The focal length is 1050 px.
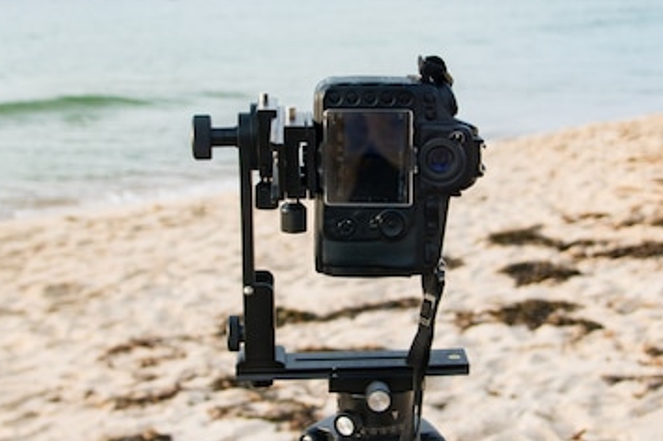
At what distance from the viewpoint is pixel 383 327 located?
4.65 meters

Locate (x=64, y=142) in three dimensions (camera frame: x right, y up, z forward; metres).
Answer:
(-3.44, 1.00, 13.45)

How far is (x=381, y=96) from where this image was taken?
5.22ft

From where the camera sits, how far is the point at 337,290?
5.25m

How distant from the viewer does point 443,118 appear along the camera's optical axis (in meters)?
1.63

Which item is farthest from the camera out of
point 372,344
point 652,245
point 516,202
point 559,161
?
point 559,161

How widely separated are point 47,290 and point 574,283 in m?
2.72

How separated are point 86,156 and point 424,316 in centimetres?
1119

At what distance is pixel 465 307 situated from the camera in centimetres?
480

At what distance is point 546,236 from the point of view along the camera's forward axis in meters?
6.06

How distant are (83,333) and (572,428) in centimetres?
235

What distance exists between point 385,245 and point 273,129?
25 cm

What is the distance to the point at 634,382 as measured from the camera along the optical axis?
12.4 ft

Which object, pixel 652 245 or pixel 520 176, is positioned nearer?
pixel 652 245

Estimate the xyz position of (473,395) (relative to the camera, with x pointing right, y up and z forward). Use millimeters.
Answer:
(504, -619, 3760)

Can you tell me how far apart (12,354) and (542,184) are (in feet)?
14.6

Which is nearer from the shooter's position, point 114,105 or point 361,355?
point 361,355

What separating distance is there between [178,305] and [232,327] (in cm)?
344

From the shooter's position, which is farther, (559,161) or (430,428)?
(559,161)

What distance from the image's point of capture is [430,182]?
5.27 feet

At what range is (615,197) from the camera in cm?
698

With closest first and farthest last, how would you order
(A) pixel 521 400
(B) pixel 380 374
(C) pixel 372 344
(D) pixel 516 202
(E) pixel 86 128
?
(B) pixel 380 374
(A) pixel 521 400
(C) pixel 372 344
(D) pixel 516 202
(E) pixel 86 128

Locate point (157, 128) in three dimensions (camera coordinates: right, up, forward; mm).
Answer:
(-2494, 1328, 15004)
